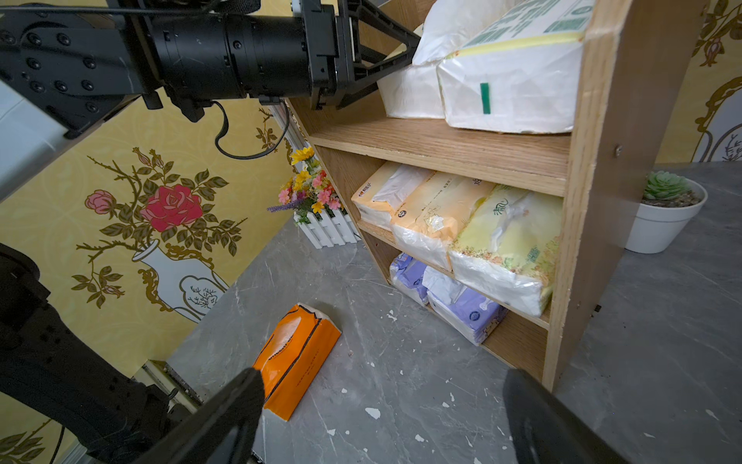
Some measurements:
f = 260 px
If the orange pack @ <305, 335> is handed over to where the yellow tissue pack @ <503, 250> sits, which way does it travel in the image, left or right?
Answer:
right
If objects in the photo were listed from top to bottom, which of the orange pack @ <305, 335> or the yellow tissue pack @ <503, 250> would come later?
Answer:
the orange pack
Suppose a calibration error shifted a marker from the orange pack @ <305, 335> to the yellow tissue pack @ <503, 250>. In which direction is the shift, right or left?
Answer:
right
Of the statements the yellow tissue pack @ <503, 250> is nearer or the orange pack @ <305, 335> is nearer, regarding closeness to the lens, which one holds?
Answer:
the yellow tissue pack is nearer
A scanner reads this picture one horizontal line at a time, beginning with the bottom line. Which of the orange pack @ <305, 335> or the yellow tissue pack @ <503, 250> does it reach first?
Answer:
the orange pack
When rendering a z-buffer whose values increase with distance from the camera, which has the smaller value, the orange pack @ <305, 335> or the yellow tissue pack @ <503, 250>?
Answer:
the yellow tissue pack
